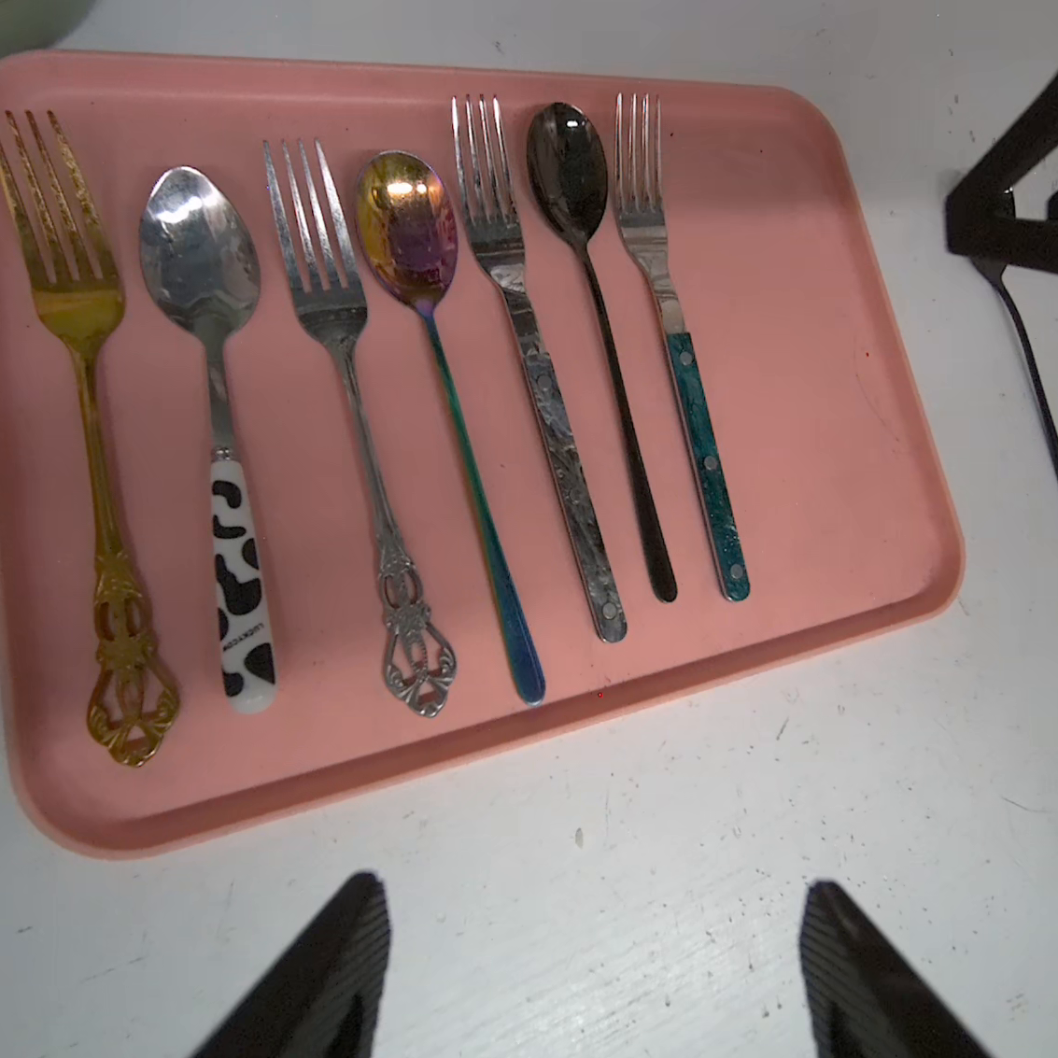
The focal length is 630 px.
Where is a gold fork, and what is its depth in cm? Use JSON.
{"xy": [78, 297], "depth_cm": 22.2}
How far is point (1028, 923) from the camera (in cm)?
29.3
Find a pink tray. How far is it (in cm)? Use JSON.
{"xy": [838, 487], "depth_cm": 30.8}
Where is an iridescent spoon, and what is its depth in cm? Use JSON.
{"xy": [402, 200], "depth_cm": 25.0}
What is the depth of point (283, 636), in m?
0.224
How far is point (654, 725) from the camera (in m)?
0.260
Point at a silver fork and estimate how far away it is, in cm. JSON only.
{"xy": [327, 297], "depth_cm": 25.0}
